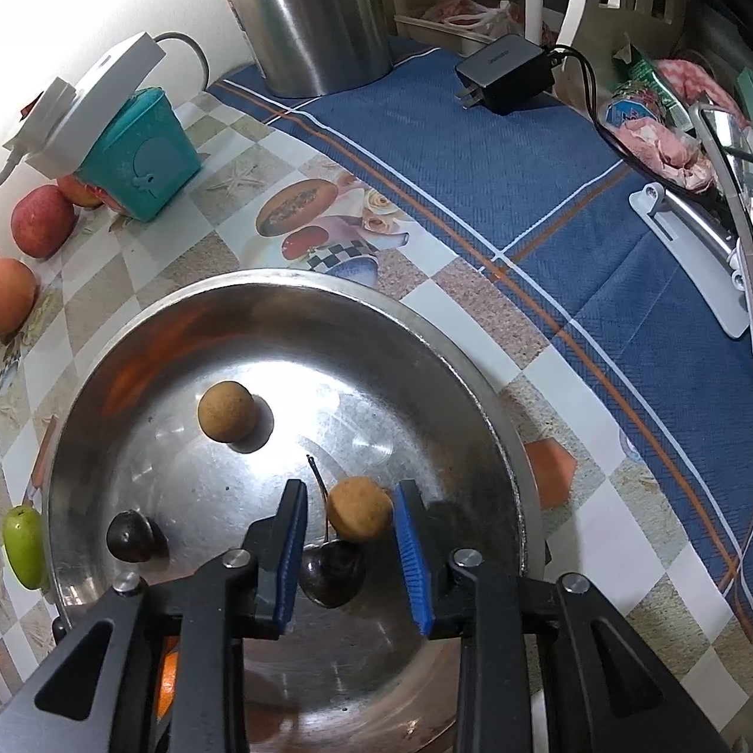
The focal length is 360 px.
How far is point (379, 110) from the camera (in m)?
0.214
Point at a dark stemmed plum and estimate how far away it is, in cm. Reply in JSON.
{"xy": [331, 569], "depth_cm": 12.2}
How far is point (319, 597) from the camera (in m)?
0.121
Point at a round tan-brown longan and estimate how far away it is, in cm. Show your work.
Position in the image: (357, 508)
Opposite edges: (360, 475), (360, 542)
Apparent size = 542 - 475 = 67 px
Real size ≈ 2.2 cm
Depth = focal length · real size / apparent size = 360 · 2.2 / 67 = 11.8 cm
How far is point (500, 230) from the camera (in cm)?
16.7
